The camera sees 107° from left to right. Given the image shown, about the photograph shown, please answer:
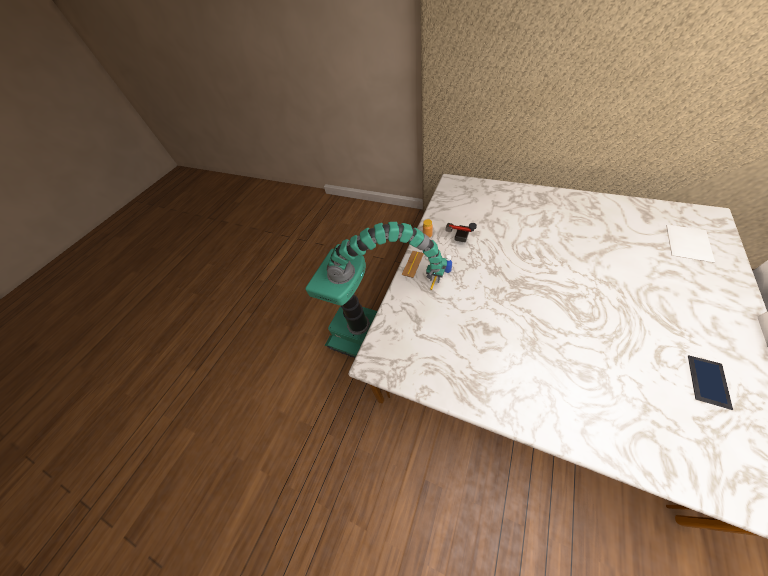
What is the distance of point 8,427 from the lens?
2.559 metres

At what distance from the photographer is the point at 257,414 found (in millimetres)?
2360

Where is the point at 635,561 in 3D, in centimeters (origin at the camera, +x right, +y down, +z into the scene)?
(143.4, 155.9, 162.3)

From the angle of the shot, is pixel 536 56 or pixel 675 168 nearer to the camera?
pixel 536 56

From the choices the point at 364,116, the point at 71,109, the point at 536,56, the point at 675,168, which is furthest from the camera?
the point at 71,109

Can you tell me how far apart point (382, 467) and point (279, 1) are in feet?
12.892

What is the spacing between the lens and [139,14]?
3.094 m

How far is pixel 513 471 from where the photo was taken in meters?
1.932

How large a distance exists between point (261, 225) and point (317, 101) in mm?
1660

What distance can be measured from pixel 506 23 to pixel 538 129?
2.551 ft

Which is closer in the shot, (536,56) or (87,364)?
(536,56)

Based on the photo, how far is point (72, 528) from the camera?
80.61 inches

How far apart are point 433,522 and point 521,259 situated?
1830 millimetres

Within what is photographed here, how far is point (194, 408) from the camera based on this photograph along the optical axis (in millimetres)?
2454

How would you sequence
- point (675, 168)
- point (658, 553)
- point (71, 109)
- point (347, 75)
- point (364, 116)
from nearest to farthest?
point (658, 553)
point (675, 168)
point (347, 75)
point (364, 116)
point (71, 109)

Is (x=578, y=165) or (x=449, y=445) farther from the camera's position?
(x=578, y=165)

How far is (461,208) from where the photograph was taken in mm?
2371

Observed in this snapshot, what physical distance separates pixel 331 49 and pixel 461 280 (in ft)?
8.152

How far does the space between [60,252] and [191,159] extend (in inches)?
88.55

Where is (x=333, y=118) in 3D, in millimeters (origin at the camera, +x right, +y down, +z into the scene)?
(-565, -1896, 3185)

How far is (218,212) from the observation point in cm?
409.3

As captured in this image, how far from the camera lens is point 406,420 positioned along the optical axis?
219.7 centimetres

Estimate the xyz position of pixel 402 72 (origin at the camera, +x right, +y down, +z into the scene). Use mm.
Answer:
(167, -1941, 2565)
